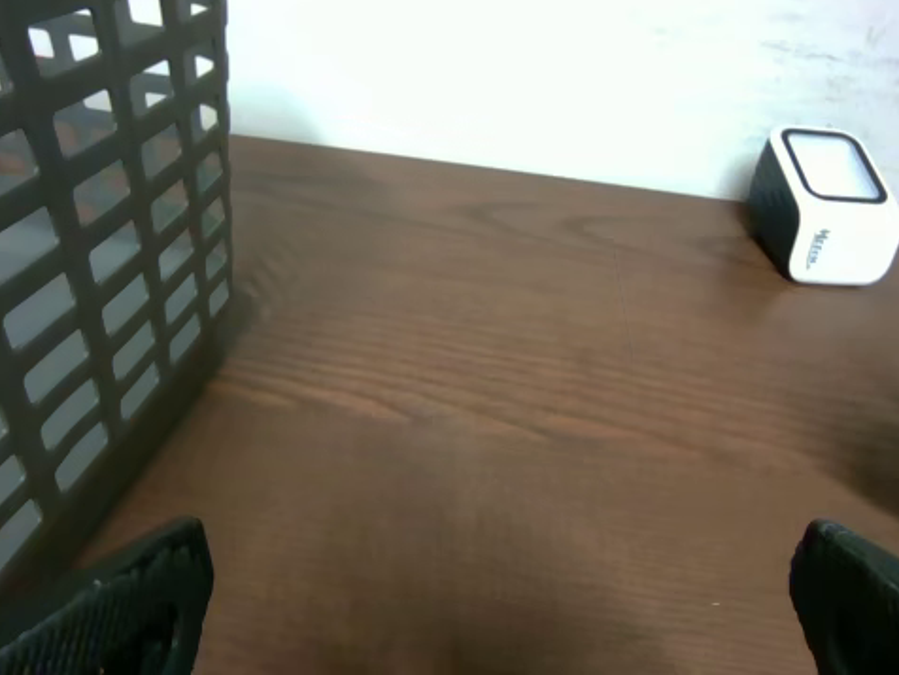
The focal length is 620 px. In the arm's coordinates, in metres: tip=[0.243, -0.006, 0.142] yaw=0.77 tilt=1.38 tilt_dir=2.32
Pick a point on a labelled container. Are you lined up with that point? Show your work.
Labelled container: at (63, 210)
Where the gripper would land, going straight down: below the picture
Error right in the picture ≈ -0.130 m
Error up in the picture ≈ 0.113 m
Picture right, in the arm's axes = (cos(yaw), sin(yaw)) = (cos(0.77), sin(0.77)) = (0.718, 0.696)
Picture up, in the arm's axes = (-sin(yaw), cos(yaw)) = (-0.696, 0.718)
Move = error right * picture right + error up * picture up = -0.130 * (0.718, 0.696) + 0.113 * (-0.696, 0.718) = (-0.172, -0.009) m
New position = tip + move = (0.243, -0.006) + (-0.172, -0.009) = (0.071, -0.015) m
Distance to move = sqrt((-0.172)^2 + (-0.009)^2) = 0.172 m
Lined up (within 0.02 m)? 0.172 >= 0.02, so no
